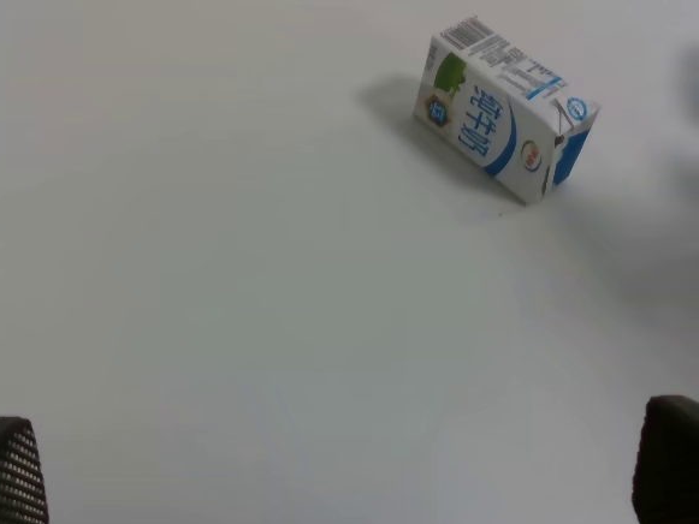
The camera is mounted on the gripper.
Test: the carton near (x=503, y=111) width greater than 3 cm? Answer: yes
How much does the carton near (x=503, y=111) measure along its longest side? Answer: Physically, the carton near (x=503, y=111) is about 11.0 cm in length.
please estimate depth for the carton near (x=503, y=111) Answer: The camera is separated from the carton near (x=503, y=111) by 43.3 cm.
